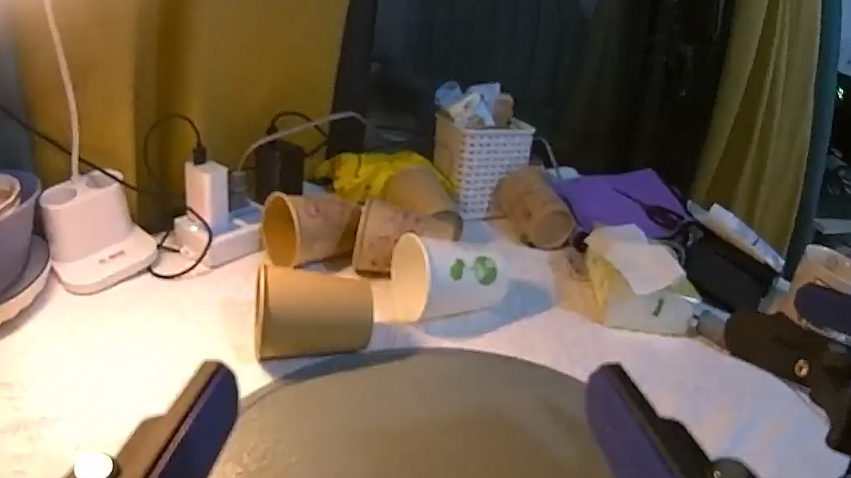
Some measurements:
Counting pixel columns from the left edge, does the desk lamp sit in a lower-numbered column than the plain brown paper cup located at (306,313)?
yes
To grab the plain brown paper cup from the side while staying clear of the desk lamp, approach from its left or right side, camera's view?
right
